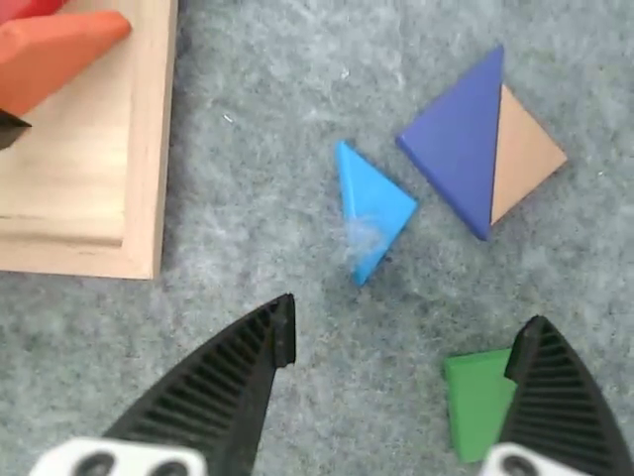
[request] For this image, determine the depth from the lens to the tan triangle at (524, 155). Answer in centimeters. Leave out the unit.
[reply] 15.1
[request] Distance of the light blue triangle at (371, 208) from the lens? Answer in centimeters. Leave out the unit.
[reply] 14.7
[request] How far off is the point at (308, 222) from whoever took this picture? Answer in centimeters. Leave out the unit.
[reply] 15.4
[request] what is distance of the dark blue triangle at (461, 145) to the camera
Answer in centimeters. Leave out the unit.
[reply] 15.0
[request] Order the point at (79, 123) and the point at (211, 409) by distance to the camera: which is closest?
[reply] point at (211, 409)
